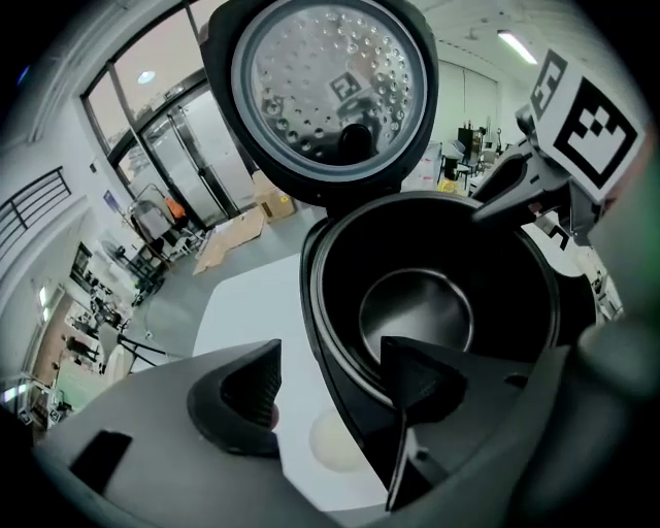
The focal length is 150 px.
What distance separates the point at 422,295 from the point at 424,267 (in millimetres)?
52

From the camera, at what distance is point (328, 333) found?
11.2cm

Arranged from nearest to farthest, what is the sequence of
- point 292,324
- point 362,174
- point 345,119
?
point 345,119 < point 362,174 < point 292,324

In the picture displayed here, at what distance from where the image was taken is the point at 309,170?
0.169m

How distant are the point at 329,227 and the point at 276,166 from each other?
0.099m

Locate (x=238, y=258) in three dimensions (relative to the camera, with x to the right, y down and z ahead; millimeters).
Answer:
(-1255, -69, 1930)

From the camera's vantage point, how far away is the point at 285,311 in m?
0.344

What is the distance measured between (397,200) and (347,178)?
75mm

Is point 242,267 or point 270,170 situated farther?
point 242,267

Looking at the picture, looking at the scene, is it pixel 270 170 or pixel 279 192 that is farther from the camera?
pixel 279 192

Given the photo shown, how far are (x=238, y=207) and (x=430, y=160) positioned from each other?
11.729 ft

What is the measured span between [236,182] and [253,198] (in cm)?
44.5

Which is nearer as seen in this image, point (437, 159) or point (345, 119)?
point (345, 119)

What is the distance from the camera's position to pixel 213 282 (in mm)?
1758

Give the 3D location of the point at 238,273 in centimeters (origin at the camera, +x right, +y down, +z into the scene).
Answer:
(-112.7, 12.6, 173.2)

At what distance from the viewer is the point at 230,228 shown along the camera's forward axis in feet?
8.374

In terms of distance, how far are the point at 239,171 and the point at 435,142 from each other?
3.489 meters

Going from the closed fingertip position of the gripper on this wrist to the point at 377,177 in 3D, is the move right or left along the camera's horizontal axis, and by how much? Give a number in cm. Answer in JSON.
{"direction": "right", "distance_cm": 5.7}

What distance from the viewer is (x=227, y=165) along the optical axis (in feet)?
7.082

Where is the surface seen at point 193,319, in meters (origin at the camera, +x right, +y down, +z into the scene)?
(-1.644, 0.666, 1.438)

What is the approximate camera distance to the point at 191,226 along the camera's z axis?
2417 millimetres

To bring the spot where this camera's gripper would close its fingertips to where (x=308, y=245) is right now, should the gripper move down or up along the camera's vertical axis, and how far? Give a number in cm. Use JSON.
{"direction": "up", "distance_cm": 7.5}

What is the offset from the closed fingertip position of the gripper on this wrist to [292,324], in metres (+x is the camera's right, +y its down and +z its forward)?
(-0.092, 0.079, 0.209)

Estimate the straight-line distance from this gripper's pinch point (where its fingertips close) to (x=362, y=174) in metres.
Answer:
0.194

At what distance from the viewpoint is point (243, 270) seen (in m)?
1.750

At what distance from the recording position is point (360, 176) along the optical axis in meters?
0.192

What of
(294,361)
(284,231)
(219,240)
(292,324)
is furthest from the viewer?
(219,240)
